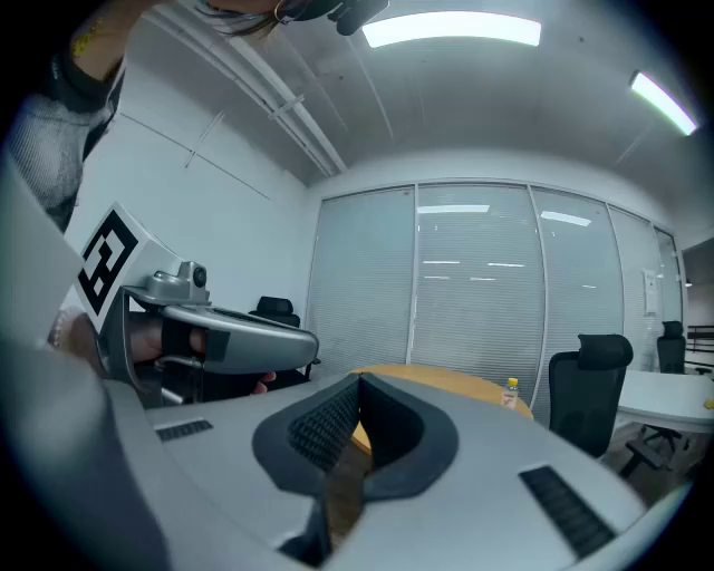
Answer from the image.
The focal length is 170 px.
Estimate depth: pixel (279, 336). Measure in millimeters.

Close to 101 mm.

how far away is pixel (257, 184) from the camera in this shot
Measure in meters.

Approximately 1.387 m.

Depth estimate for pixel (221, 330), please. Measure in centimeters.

8.2 cm.

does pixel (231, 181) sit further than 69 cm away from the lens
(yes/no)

yes

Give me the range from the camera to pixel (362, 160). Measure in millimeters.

1788 mm, roughly.

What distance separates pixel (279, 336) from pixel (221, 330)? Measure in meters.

Just about 0.036 m.

